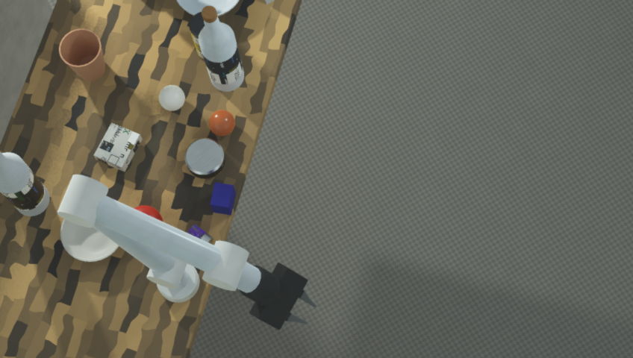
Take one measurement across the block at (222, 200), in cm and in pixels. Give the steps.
Actual size ~ 6.2 cm
Edges: (220, 212), (225, 184)
Size in the image = sqrt((225 - 220)**2 + (212 - 184)**2) = 28 px
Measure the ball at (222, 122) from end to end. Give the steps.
Actual size ~ 5.5 cm
Edges: (222, 110), (222, 135)
Size in the image = 135 - 110 = 25 px
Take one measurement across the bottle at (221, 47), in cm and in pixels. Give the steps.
Actual size ~ 7.3 cm
Edges: (202, 53), (236, 43)
Size in the image = sqrt((236 - 202)**2 + (53 - 43)**2) = 35 px
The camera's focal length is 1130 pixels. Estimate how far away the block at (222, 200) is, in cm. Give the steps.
Depth = focal length * actual size / size in the image = 1130 * 6.2 / 28 = 250.2 cm
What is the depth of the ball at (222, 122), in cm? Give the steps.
Depth = focal length * actual size / size in the image = 1130 * 5.5 / 25 = 248.6 cm
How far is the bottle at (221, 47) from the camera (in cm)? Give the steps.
Depth = focal length * actual size / size in the image = 1130 * 7.3 / 35 = 235.7 cm
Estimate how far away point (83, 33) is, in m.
2.474
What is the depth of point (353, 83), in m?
3.510
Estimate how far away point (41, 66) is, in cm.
255.1
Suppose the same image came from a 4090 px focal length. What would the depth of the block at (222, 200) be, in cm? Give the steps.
Depth = focal length * actual size / size in the image = 4090 * 6.2 / 28 = 905.6 cm
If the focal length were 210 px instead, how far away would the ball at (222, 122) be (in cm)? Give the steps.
Depth = focal length * actual size / size in the image = 210 * 5.5 / 25 = 46.2 cm
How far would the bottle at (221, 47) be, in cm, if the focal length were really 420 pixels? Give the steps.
Depth = focal length * actual size / size in the image = 420 * 7.3 / 35 = 87.6 cm
